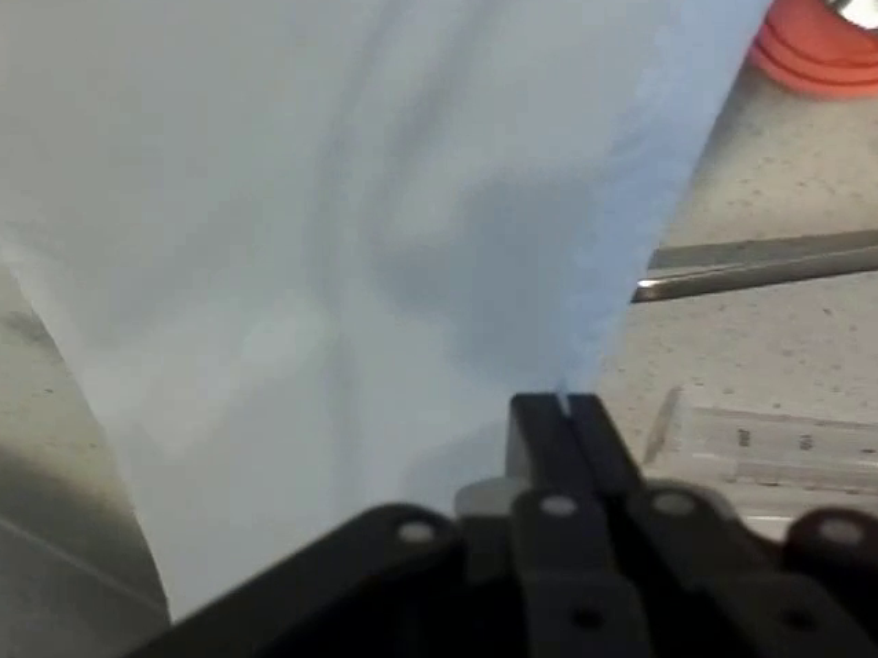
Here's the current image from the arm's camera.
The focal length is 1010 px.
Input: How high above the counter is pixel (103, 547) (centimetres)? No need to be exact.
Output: 0 centimetres
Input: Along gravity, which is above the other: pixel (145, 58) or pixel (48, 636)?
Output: pixel (48, 636)
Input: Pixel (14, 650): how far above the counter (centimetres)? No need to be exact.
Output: 5 centimetres
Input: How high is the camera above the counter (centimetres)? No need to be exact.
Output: 33 centimetres
